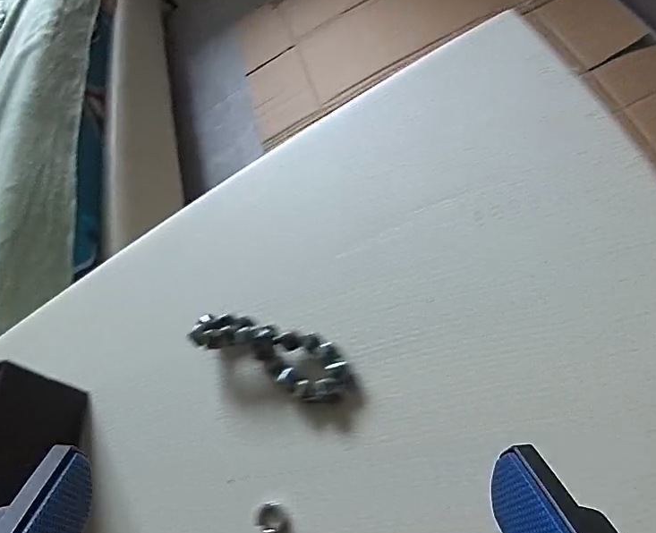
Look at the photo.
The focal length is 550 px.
Work out how far pixel column 370, row 422 is from the camera's viewpoint. Tell me briefly.
Its depth is about 20.4 centimeters.
Pixel column 287, row 342 — depth? Tell me briefly.
Depth: 22.8 centimeters.
How far does pixel column 38, row 246 sit from pixel column 287, row 342? Tell me briefly.
About 39.6 centimeters.
What's the camera depth reading for pixel column 122, row 467? Tell me briefly.
25.3 centimeters or so.
How far back from the lens is pixel column 592, row 63? Tell me briefly.
Roughly 73.0 centimeters.
If you measured from the camera, would pixel column 296, row 40 or pixel column 38, row 246 be closer? Tell me briefly.
Looks like pixel column 38, row 246.
Distance from pixel column 122, row 467 to pixel column 370, row 422? Tell me briefly.
Roughly 13.7 centimeters.
